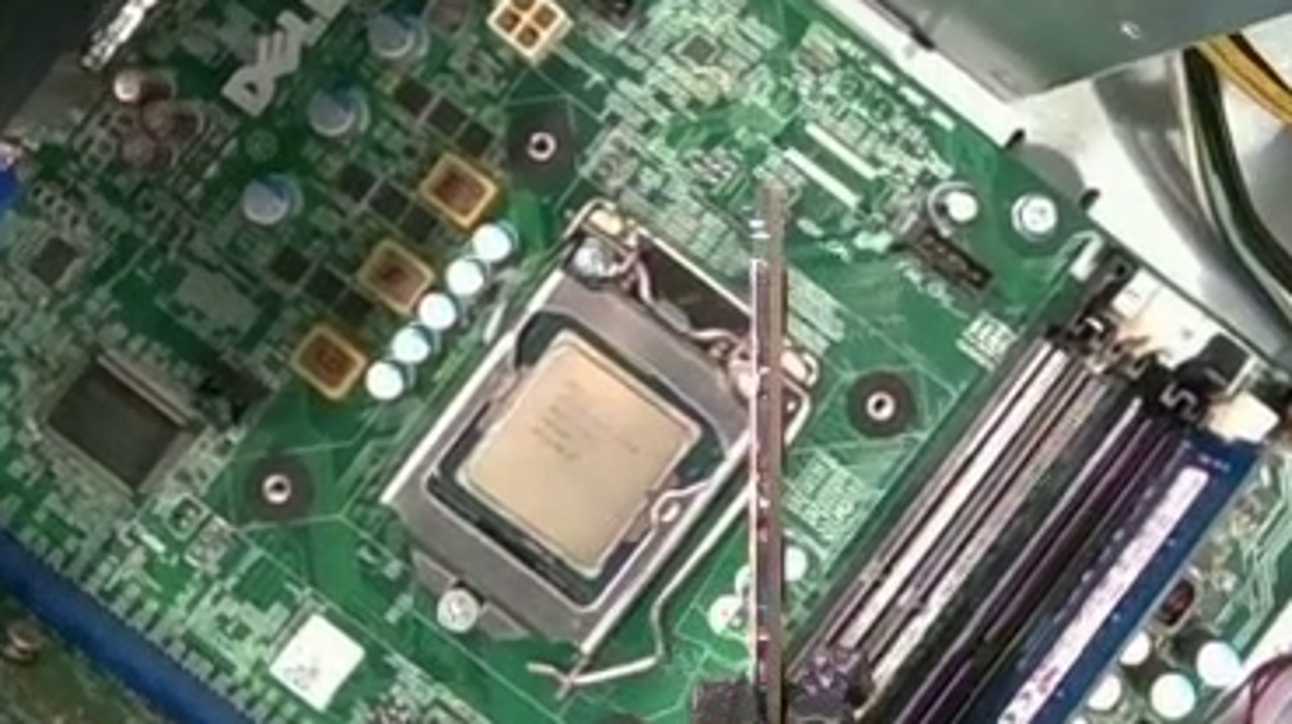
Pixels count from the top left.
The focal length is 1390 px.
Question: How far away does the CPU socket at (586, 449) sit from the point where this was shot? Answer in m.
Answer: 0.237 m

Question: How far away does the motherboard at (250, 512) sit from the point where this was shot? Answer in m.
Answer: 0.241 m

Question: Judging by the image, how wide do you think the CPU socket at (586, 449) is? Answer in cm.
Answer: 4.6 cm

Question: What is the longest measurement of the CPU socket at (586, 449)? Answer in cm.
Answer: 6.6 cm

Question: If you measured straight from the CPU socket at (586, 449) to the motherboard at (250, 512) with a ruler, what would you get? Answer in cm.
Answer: 6.0 cm

